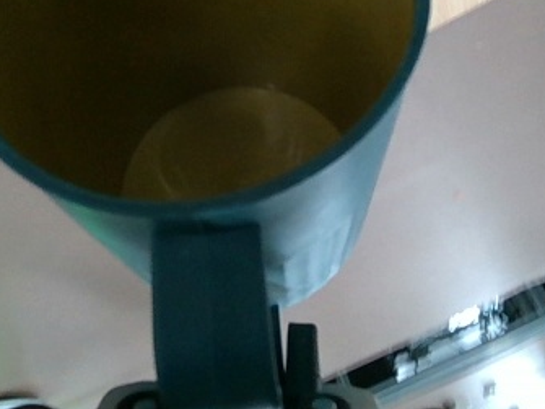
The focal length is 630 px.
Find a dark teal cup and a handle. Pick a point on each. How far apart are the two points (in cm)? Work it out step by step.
Dark teal cup: pixel (187, 20), depth ≈ 17.0 cm
Handle: pixel (215, 338), depth ≈ 9.9 cm
Difference in the image plane ≈ 6.5 cm
Depth difference = 17.0 - 9.9 = 7.1 cm
Straight-line distance = sqrt(difference in the image plane^2 + depth difference^2) = sqrt(6.5^2 + 7.1^2) = 9.6 cm
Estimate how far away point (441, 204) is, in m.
0.940
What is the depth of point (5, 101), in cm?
12.3
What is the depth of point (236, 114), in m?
0.193
